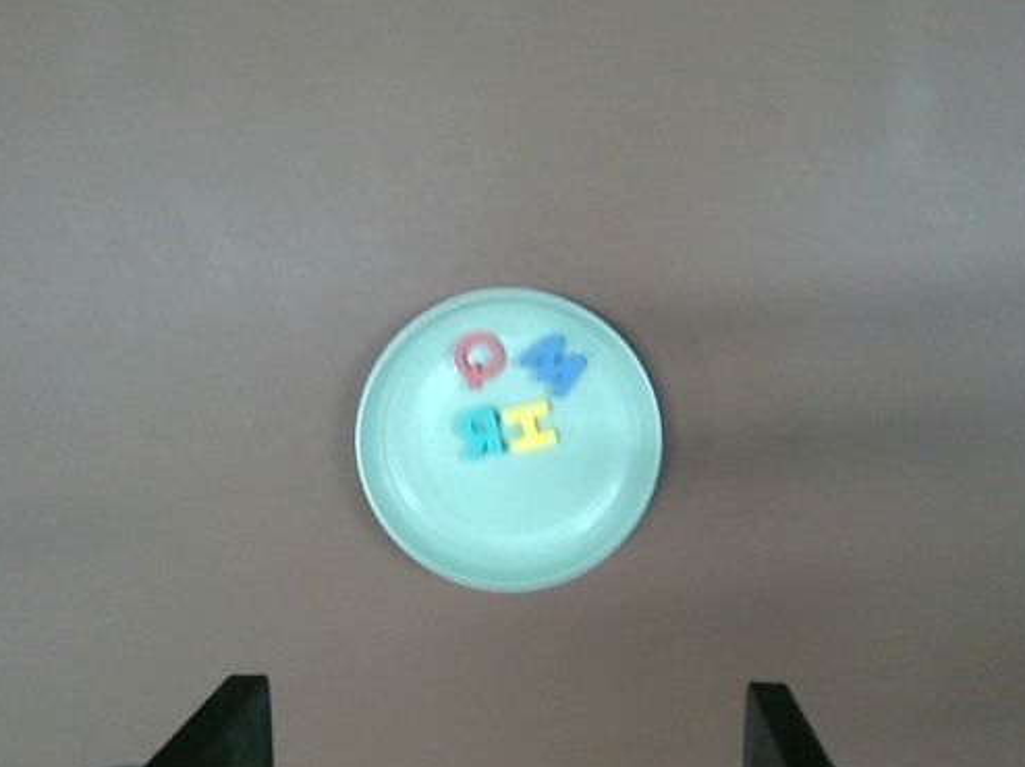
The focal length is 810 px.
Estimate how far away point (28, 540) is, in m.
0.542
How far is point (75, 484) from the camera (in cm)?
53.8
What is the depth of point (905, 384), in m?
0.565
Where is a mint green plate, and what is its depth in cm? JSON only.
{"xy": [501, 513], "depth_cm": 55.5}
